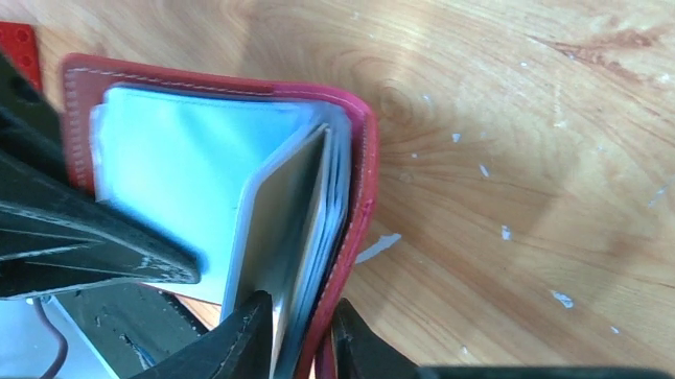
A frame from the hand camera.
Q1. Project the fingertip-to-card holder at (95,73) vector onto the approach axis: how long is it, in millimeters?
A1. 33 mm.

